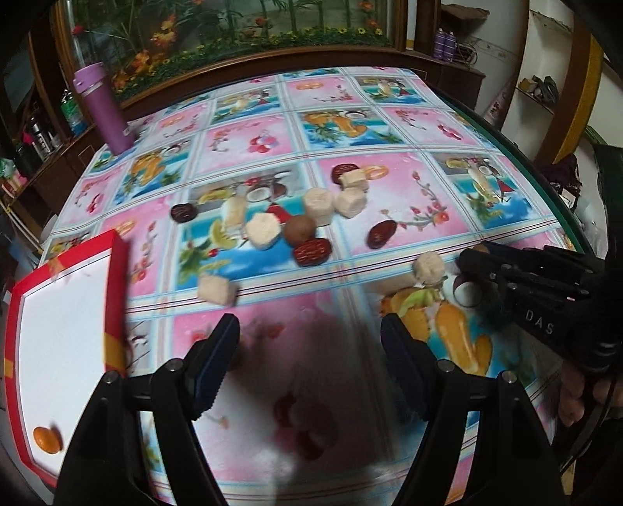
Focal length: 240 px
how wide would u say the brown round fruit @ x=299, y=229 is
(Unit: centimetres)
2.5 centimeters.
